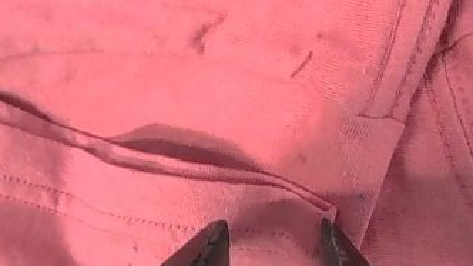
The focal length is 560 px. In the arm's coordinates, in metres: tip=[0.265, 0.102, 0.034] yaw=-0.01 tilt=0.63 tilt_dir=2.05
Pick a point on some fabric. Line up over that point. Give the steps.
Fabric: pixel (114, 39)
Where the gripper would land: (278, 229)
Error right in the picture ≈ -0.052 m
Error up in the picture ≈ 0.049 m
Picture right, in the arm's axes = (cos(yaw), sin(yaw)) = (cos(-0.01), sin(-0.01)) = (1.000, -0.010)
Picture up, in the arm's axes = (-sin(yaw), cos(yaw)) = (0.010, 1.000)
Move = error right * picture right + error up * picture up = -0.052 * (1.000, -0.010) + 0.049 * (0.010, 1.000) = (-0.052, 0.050) m
New position = tip + move = (0.265, 0.102) + (-0.052, 0.050) = (0.213, 0.152) m
Length of the move = sqrt((-0.052)^2 + 0.050^2) = 0.072 m
Lined up before the move (within 0.02 m)? 0.072 >= 0.02, so no
